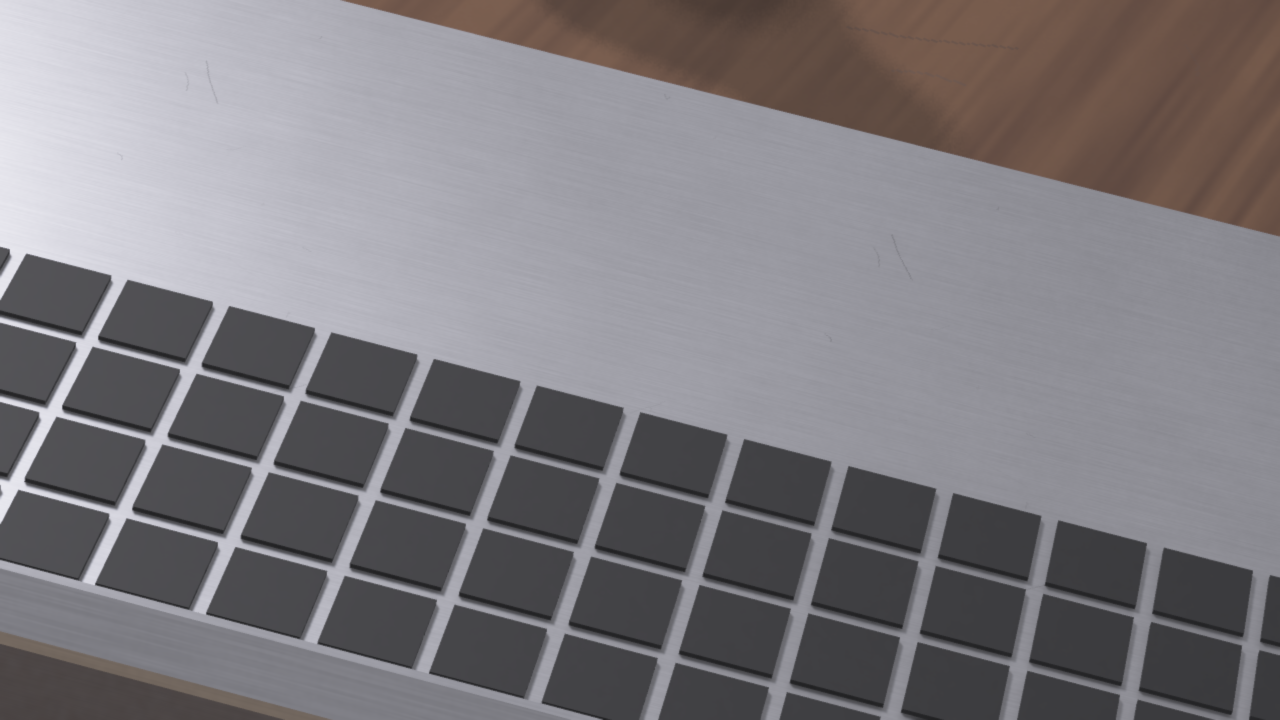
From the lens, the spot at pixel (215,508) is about 0.631 metres away.
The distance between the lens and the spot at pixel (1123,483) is 0.668 metres.
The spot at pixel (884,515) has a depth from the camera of 0.652 metres.
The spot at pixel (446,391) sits 0.660 metres from the camera.
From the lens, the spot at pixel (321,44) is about 0.729 metres away.
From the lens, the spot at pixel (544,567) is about 0.631 metres away.
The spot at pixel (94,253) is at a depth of 0.675 metres.
